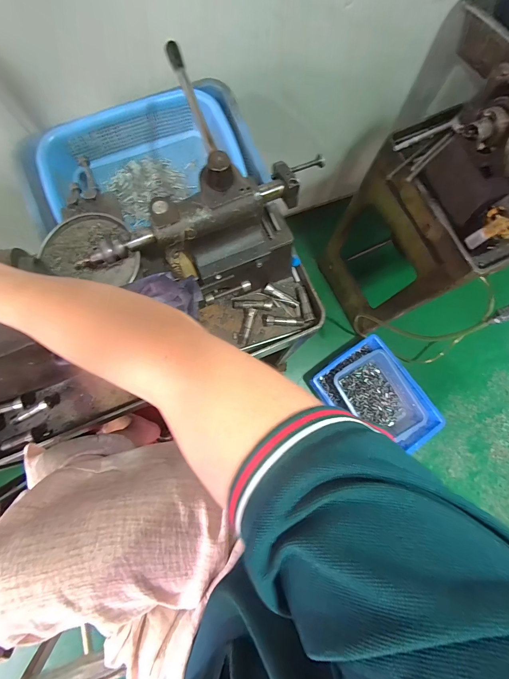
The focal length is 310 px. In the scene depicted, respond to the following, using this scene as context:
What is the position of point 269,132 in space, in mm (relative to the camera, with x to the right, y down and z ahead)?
(44, -619, 888)

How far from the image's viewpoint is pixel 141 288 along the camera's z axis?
0.374 meters

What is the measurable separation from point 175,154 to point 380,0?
0.559m

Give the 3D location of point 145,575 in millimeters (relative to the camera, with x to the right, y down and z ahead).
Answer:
(-121, 259, 349)

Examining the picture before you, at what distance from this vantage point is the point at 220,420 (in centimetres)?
14.7

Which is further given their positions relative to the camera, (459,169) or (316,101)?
(316,101)

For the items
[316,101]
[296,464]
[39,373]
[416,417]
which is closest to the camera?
[296,464]

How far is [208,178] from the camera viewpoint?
0.394 m

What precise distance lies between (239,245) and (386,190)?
1.620 ft

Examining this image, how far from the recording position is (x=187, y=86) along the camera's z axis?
378 mm

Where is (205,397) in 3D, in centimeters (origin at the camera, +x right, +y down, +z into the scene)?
(-2.5, 2.8, 15.5)

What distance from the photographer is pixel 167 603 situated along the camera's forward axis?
0.380 m

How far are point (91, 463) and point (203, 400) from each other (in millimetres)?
387

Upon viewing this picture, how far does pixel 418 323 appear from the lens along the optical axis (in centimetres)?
137.5

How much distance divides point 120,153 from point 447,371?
1359 millimetres

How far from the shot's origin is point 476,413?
1282mm

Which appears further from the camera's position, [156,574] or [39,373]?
[39,373]

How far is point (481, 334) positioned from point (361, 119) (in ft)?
3.200

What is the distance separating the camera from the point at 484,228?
0.603 meters

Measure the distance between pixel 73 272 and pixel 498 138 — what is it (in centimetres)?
66.4

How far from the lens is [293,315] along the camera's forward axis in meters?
0.633

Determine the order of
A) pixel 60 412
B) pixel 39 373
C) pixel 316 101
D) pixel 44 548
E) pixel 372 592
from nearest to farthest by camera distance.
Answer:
pixel 372 592, pixel 44 548, pixel 39 373, pixel 60 412, pixel 316 101

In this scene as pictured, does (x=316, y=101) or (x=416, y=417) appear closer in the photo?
(x=316, y=101)
